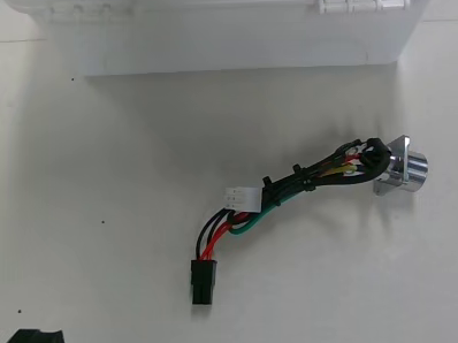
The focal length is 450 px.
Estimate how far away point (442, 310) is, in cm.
26.7
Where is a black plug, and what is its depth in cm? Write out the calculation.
Position in the image: (201, 275)
Edge pixels: (203, 260), (203, 304)
Apparent size = 304 - 260 = 44 px
Real size ≈ 2.5 cm
Depth = focal length · real size / apparent size = 450 · 2.5 / 44 = 25.6 cm
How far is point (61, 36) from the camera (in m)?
0.272
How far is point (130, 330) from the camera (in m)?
0.263
